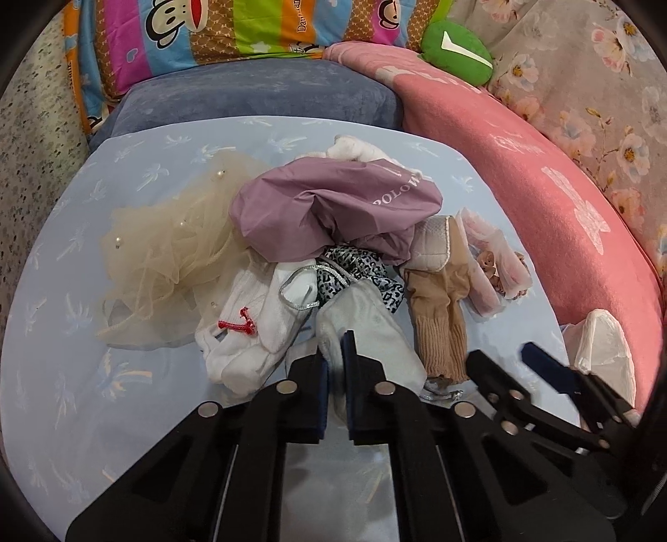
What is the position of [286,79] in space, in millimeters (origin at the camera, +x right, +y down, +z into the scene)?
(-130, -472, 488)

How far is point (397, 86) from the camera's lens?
0.536 meters

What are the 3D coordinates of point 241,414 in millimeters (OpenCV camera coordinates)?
(-32, 46, 70)

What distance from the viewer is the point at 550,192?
0.326 meters

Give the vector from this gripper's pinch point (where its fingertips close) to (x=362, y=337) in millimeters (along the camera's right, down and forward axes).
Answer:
(13, 0, 2)

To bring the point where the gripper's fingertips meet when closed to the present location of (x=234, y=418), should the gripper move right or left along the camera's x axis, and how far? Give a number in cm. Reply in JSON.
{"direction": "left", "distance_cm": 3.3}

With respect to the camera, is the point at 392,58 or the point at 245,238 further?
the point at 392,58

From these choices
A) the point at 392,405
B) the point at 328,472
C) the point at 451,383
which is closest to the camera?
the point at 392,405

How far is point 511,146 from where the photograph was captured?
383 millimetres

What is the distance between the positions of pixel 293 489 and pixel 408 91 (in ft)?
2.434

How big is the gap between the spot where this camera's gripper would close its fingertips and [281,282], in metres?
0.047

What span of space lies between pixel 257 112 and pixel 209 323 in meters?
0.450

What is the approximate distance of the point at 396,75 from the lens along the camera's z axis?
0.531m

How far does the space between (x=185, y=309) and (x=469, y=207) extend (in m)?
0.324

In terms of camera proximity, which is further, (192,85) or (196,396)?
(192,85)

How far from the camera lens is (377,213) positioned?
13.1 centimetres

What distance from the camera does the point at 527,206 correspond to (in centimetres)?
36.4

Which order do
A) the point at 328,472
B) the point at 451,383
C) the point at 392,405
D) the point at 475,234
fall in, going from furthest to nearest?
the point at 475,234 → the point at 451,383 → the point at 328,472 → the point at 392,405

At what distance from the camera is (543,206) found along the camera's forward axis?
1.096 feet

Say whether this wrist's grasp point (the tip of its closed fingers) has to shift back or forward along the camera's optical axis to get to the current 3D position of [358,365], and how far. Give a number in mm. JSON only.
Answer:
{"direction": "back", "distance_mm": 34}

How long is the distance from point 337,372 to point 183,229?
118 millimetres

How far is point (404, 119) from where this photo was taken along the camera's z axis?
23.35 inches

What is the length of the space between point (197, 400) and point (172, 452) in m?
0.102

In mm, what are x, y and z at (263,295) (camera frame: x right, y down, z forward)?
(-45, 14, 150)

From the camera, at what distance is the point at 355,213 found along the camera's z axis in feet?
0.436

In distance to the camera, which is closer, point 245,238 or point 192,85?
point 245,238

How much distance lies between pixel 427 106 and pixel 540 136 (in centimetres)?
53.7
